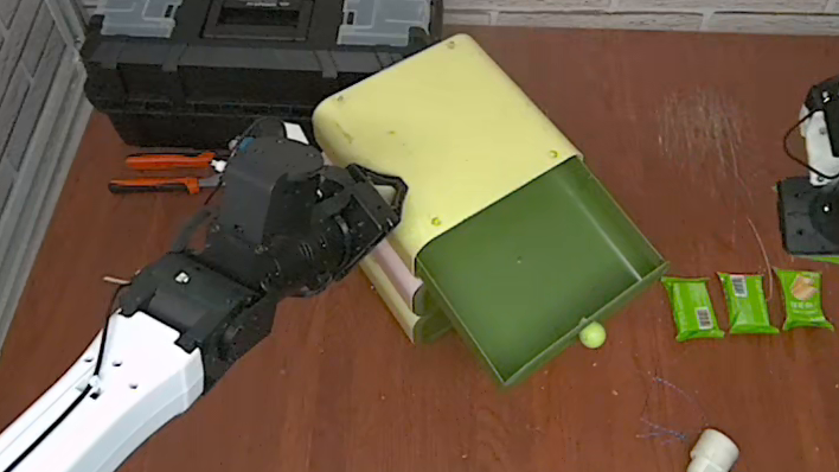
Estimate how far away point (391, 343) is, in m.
0.941
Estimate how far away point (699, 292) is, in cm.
96.8
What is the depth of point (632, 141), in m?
1.122
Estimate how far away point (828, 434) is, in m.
0.881
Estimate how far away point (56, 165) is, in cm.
110.9
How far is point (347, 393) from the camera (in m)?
0.905
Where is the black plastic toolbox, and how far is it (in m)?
(178, 50), 0.972 m
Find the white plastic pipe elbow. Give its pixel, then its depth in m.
(713, 457), 0.836 m
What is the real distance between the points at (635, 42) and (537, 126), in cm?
44.9
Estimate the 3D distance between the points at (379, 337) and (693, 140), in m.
0.484
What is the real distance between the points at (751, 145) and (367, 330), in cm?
54.9
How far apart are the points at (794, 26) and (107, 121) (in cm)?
96.4
